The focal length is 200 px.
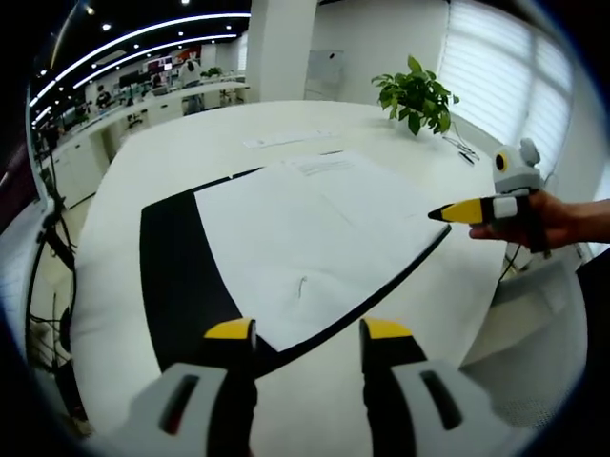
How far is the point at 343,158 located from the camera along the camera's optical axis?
0.44 metres

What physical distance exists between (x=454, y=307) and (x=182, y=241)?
1.275 feet

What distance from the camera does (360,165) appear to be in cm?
42.5

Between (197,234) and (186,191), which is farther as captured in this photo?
(186,191)

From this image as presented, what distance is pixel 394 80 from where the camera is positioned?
0.68 meters

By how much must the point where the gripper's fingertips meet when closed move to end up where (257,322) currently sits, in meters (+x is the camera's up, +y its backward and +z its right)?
(-0.035, -0.066, -0.053)

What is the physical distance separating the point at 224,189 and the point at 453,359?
42.7cm

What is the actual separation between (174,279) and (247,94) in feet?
10.47

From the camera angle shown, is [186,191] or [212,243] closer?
[212,243]

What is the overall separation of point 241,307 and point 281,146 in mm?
409

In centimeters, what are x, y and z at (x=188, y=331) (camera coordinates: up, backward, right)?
(-10.8, -16.3, -12.4)

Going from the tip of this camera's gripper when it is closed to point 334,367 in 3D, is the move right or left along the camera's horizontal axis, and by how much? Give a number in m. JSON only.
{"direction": "right", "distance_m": 0.022}

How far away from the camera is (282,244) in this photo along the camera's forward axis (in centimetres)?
25.3

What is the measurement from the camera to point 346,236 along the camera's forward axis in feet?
0.88

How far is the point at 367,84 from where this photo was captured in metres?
2.25

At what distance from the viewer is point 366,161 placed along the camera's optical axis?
0.45 meters

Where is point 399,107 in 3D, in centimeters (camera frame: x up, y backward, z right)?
(52.7, -68.8, 40.1)

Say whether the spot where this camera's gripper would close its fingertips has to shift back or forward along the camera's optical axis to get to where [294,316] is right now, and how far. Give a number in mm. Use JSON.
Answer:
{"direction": "forward", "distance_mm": 74}

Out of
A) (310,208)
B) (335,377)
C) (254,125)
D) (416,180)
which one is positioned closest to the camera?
(335,377)

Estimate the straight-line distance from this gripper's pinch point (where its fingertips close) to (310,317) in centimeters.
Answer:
8.1

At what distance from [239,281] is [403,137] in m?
0.83

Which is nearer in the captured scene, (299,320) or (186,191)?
(299,320)

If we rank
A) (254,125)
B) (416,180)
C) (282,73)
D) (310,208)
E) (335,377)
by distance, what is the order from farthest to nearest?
(282,73)
(254,125)
(416,180)
(310,208)
(335,377)

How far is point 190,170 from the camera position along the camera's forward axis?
0.37 m

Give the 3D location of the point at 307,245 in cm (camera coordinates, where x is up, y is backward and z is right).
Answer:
(-2.1, -25.4, 0.0)

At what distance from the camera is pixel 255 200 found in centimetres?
30.9

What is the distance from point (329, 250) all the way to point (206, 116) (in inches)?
32.51
